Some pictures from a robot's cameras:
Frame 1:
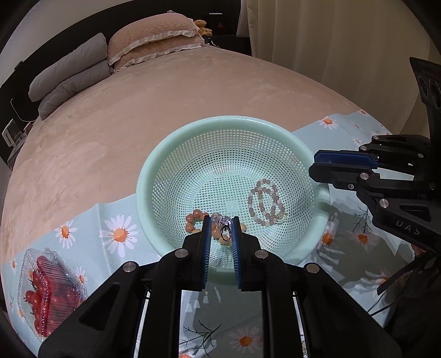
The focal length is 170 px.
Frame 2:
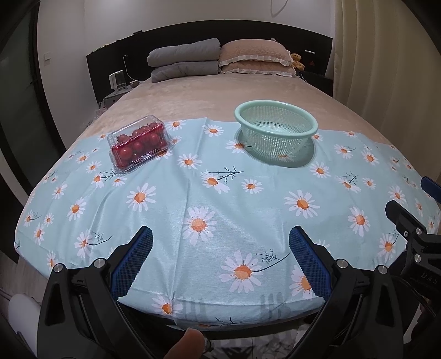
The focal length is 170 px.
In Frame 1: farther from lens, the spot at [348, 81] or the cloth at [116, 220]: The spot at [348, 81].
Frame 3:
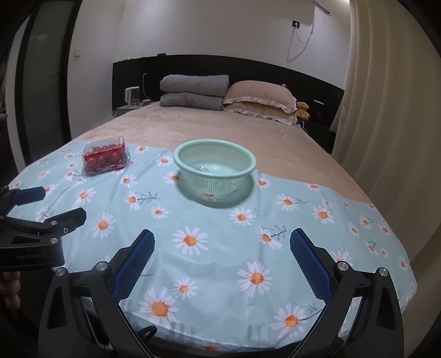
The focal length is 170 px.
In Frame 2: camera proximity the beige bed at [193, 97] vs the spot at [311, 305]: The spot at [311, 305].
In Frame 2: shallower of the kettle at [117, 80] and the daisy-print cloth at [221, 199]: The daisy-print cloth.
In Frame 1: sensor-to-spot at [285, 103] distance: 39 cm.
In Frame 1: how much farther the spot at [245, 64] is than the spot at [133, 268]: 54 cm.
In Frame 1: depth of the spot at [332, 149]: 29 cm.
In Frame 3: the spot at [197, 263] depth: 25 cm.
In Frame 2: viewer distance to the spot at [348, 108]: 71 cm.
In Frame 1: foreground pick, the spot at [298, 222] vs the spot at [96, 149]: The spot at [298, 222].
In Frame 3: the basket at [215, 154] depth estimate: 52 cm.
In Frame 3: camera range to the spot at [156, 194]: 38 cm.
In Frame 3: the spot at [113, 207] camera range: 31 cm.
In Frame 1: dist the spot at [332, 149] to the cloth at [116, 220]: 40 cm.
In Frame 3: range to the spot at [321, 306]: 19 cm.
